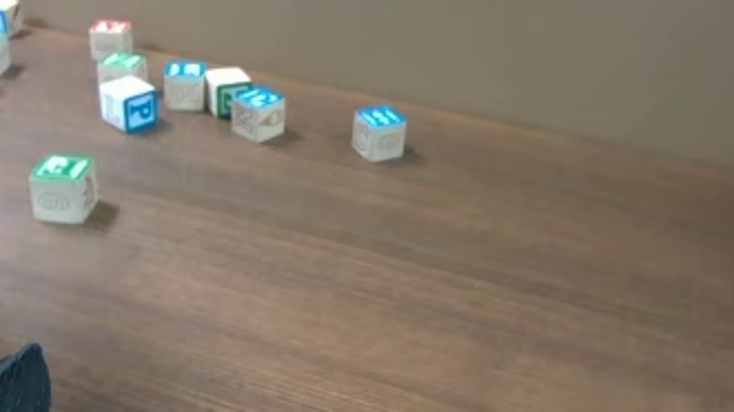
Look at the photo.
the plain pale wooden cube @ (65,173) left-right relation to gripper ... Left
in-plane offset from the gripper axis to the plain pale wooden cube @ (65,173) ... Left by 20.0 cm and down by 13.2 cm
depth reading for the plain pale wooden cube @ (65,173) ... 42.9 cm
